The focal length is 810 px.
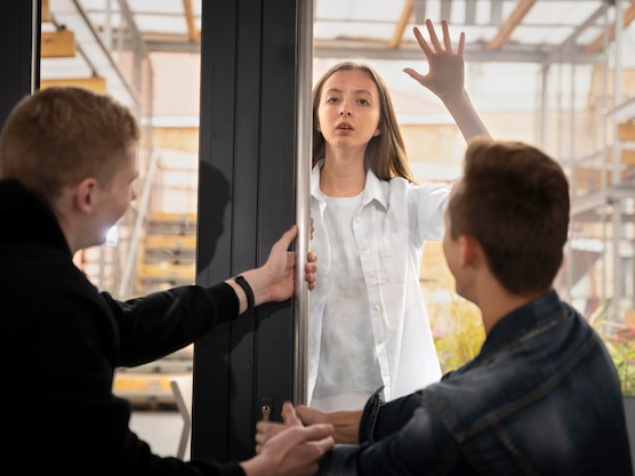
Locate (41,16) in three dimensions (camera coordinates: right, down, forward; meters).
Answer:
(-0.68, -0.55, 2.02)

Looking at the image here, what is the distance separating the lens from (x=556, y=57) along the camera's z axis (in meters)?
1.98

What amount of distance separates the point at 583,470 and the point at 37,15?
63.5 inches

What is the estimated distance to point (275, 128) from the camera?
1952 mm

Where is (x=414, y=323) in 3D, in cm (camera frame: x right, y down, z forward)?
(23, 21, 195)

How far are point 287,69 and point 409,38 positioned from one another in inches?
12.2

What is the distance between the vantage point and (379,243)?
196 cm

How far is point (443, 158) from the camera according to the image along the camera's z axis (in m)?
1.95

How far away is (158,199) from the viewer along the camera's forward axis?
1973 mm

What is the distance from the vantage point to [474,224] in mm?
1410

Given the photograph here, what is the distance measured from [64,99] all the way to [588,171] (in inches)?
48.5

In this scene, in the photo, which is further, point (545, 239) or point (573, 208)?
point (573, 208)

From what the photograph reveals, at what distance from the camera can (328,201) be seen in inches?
77.9

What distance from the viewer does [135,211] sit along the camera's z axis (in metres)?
1.97

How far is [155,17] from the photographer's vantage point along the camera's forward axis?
1.99m

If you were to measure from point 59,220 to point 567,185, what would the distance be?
89 centimetres

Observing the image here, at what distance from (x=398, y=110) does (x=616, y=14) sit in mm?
603

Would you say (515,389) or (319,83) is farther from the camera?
(319,83)

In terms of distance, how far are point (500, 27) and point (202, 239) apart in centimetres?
89

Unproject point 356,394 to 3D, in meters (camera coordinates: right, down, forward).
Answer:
(0.09, 0.37, 1.94)
